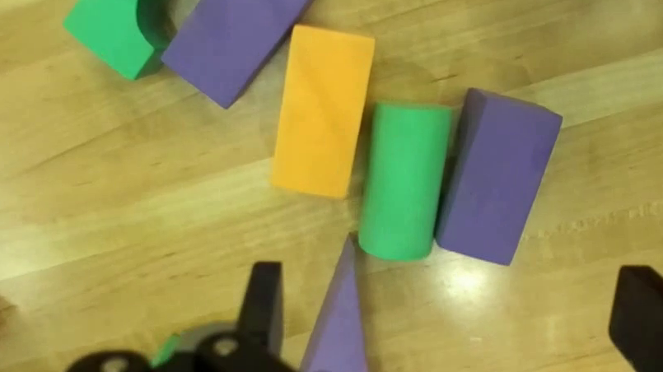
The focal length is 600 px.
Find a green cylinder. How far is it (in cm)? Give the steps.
Position in the image: (407, 181)
Endpoints: (394, 261), (415, 104)
Size in the image = √((415 - 394)² + (261 - 104)²) = 158 px
Physical size ≈ 7.5 cm
Depth = focal length · physical size / size in the image = 600 · 7.5 / 158 = 28.5 cm
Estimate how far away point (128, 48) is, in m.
0.27
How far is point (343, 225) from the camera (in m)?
0.33
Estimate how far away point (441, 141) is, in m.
0.28
